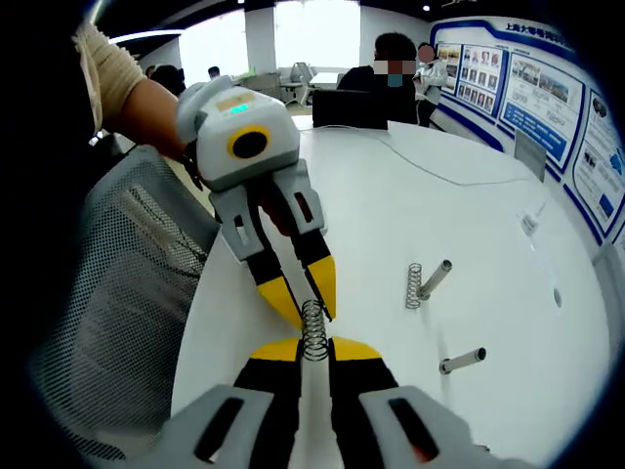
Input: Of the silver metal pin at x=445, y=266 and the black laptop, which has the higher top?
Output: black laptop
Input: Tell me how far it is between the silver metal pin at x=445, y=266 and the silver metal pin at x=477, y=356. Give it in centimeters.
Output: 8.6
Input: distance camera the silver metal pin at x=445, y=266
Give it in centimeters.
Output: 15.8
